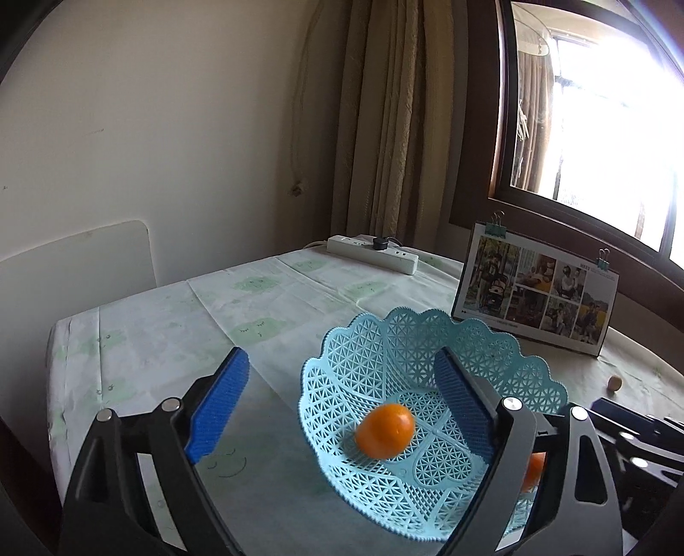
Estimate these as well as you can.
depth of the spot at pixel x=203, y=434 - 0.06 meters
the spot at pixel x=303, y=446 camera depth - 0.16 meters
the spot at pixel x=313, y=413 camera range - 0.15 meters
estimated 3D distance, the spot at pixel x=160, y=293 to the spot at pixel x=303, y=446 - 0.30 meters
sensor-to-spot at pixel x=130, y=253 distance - 0.49 meters
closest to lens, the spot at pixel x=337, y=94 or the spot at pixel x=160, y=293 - The spot at pixel x=160, y=293
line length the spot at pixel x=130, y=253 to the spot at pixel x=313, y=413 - 0.62 meters
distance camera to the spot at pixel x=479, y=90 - 0.59 meters
